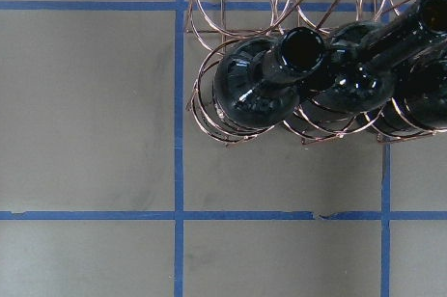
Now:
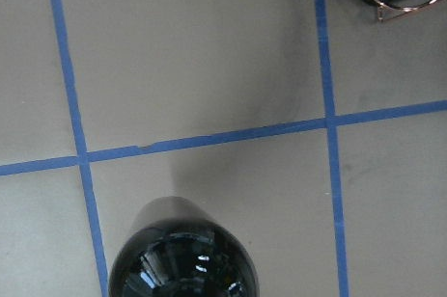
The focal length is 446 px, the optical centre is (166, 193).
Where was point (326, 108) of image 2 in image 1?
[176, 203]
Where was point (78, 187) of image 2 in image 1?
out of view
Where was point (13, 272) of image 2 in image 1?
out of view
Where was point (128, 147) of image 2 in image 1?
[3, 211]
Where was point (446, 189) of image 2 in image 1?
[276, 289]
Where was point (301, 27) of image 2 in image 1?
[161, 135]
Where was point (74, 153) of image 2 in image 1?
out of view
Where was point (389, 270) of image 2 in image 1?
out of view
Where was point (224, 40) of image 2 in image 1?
[96, 135]
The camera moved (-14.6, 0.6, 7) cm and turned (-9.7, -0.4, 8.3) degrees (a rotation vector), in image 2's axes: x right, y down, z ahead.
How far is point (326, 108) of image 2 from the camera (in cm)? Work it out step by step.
Same point in image 1: (176, 203)
Lens distortion: small
Corrected for the turn = (176, 203) rotated by (9.7, 0.4, -8.3) degrees = (175, 125)
Shift in x = 175 − 326 = -151 px
Pixels from centre = 175 − 166 = 9 px
Depth = (focal length × move right − pixels from centre × move ahead) ÷ shift = (446 × (-14.6) − 9 × 7) ÷ (-151) = (-6511.6 − 63) ÷ (-151) = -6574.6 ÷ (-151) = 43.5 cm
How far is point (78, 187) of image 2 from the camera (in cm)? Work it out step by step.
Same point in image 1: out of view, so can't triangulate
Depth by eye ≈ 44.2 cm
